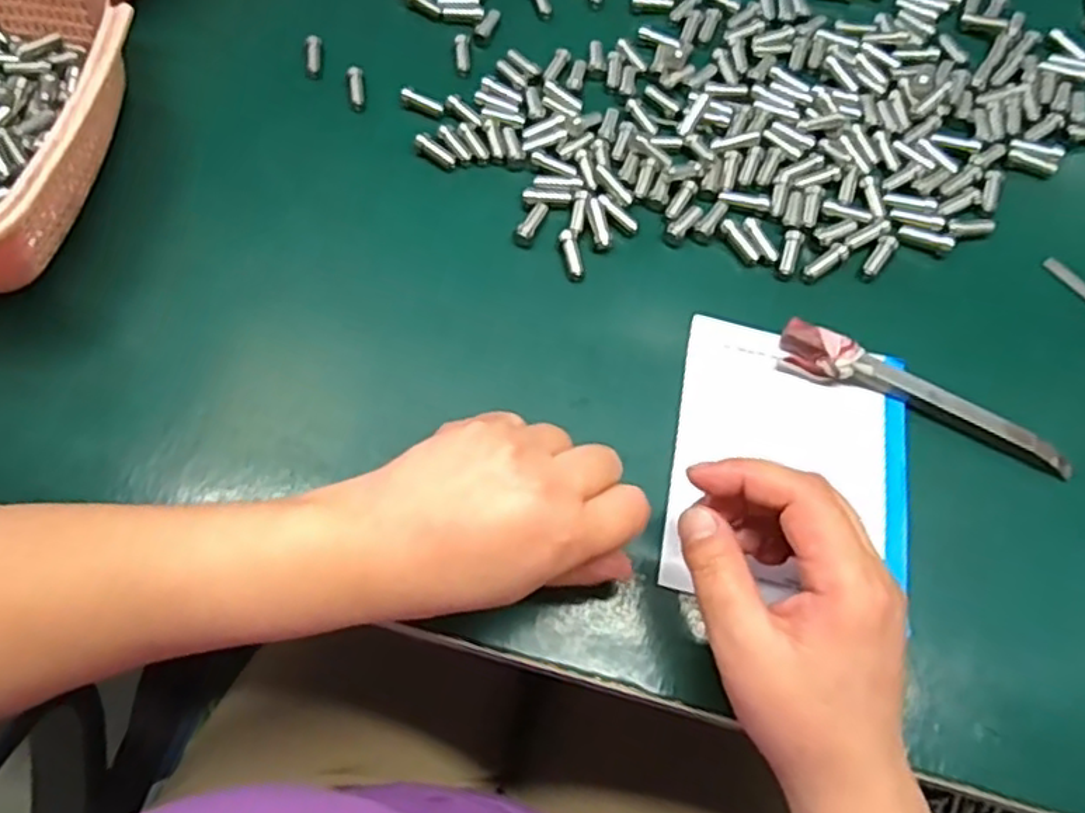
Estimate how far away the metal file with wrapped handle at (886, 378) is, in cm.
38.3
